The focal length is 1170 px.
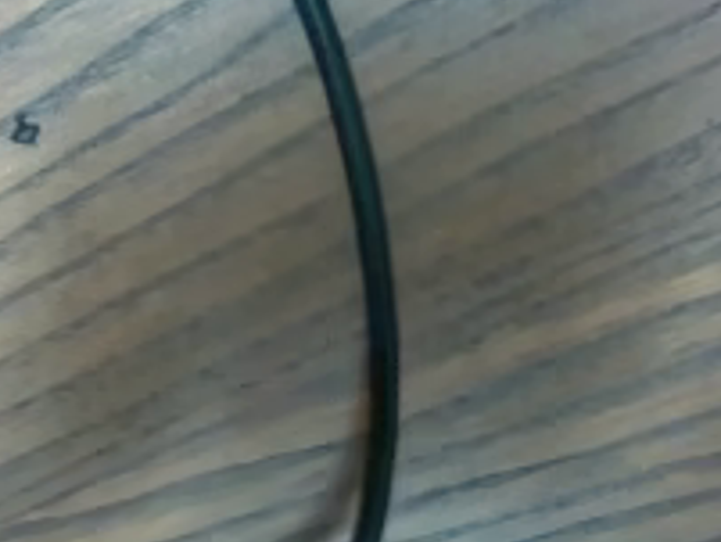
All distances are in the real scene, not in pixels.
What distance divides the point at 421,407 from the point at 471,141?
1.69 inches

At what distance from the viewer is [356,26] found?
0.601ft

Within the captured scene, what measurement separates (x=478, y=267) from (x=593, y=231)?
1.8 centimetres

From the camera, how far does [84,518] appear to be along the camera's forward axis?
197mm

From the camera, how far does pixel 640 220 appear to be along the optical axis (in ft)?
0.61

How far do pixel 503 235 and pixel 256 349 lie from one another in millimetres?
43

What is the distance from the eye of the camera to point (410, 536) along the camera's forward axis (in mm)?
196

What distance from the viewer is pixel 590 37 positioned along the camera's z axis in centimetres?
18.3

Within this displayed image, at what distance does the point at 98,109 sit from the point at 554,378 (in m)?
0.09

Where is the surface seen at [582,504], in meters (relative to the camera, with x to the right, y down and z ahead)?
(0.036, 0.039, 0.195)

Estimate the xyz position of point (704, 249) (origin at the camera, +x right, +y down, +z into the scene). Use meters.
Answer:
(0.052, -0.003, 0.188)

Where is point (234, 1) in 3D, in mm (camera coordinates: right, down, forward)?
(-20, -41, 183)

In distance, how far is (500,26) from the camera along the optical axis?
0.18 m

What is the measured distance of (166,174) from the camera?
187 mm

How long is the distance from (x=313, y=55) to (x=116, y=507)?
0.08 metres

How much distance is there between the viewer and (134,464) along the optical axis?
7.69 inches

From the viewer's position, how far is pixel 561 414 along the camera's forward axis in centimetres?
19.2
